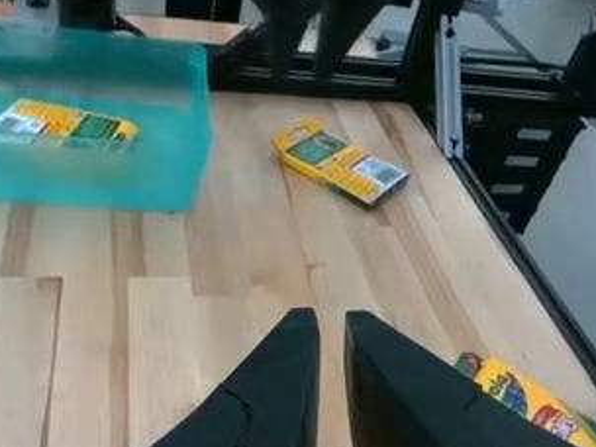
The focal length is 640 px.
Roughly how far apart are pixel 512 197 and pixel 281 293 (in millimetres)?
496

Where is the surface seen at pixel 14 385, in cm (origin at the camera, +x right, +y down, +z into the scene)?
(-16.3, 9.3, 35.7)

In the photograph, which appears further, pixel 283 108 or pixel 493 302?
pixel 283 108

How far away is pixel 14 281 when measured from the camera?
417 mm

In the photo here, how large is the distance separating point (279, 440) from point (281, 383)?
0.014m

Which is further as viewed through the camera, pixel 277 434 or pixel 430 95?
pixel 430 95

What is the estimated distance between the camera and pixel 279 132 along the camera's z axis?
2.078 ft

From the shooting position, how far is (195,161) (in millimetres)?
477

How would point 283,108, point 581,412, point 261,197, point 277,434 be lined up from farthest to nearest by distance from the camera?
1. point 283,108
2. point 261,197
3. point 581,412
4. point 277,434

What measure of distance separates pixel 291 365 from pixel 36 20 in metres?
0.701

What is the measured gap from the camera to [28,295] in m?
0.410

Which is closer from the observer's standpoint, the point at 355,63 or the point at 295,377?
the point at 295,377

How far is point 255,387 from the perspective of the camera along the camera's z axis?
0.075 meters

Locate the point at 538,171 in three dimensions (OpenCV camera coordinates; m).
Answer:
(0.308, -0.067, 0.828)

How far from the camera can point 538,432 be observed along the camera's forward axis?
0.066 meters

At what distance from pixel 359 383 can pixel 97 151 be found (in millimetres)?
405

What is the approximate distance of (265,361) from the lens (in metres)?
0.083

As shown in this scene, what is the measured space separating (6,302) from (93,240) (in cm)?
8.1

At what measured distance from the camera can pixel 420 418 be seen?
6.8 cm

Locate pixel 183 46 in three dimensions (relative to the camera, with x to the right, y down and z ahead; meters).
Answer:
(-0.110, -0.169, 0.602)

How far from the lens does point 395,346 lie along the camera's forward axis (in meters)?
0.090

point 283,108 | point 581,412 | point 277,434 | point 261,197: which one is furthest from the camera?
point 283,108

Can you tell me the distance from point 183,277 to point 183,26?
0.444 m
